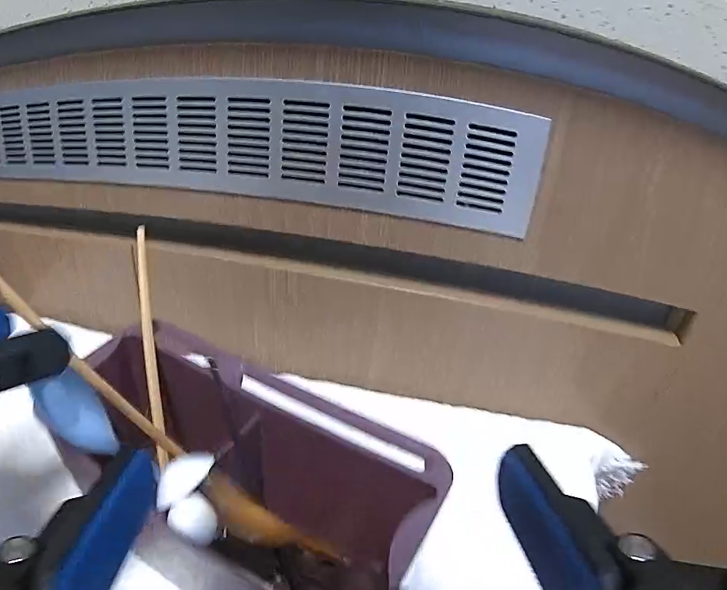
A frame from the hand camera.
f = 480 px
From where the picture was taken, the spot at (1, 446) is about 267 mm away.
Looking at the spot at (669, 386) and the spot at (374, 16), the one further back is the spot at (669, 386).
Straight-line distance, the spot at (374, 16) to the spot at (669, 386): 345 mm.
